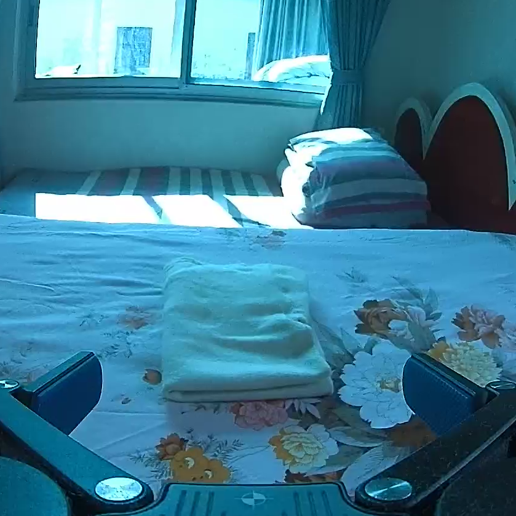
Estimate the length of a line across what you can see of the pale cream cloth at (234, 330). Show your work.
Actual size ≈ 18.4 cm
Opposite edges: (160, 330), (315, 330)
Size in the image = 315 - 160 = 155 px
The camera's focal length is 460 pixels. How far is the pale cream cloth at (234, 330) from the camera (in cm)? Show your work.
Distance = focal length × actual size / size in the image = 460 × 18.4 / 155 = 54.6 cm
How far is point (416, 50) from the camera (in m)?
2.10
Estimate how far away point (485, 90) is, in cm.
151.5
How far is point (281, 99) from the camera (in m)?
2.25
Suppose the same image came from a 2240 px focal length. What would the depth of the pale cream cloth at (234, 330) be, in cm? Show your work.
Distance = focal length × actual size / size in the image = 2240 × 18.4 / 155 = 265.9 cm
